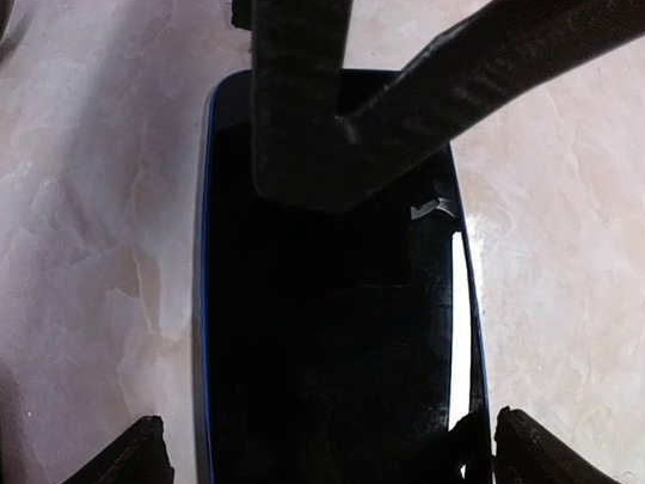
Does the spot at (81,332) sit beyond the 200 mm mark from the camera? no
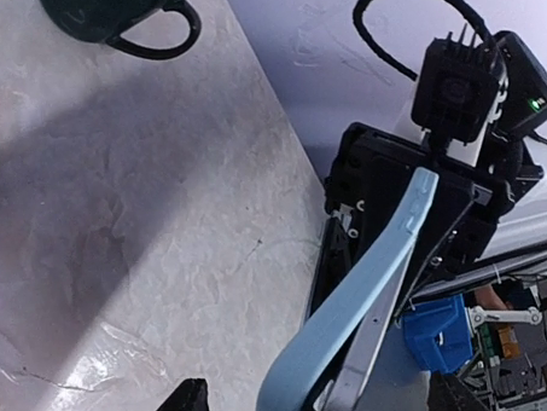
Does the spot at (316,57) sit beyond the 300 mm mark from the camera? yes
